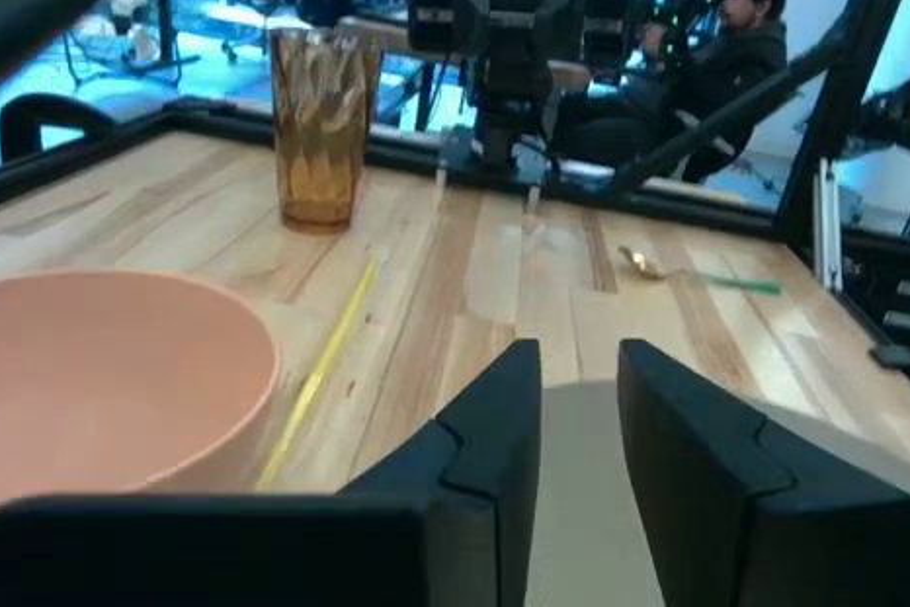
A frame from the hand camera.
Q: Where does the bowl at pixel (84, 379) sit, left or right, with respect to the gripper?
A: left
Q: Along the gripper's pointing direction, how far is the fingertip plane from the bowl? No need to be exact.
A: 16 cm
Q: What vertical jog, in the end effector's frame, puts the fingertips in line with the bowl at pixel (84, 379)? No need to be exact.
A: 10 cm down
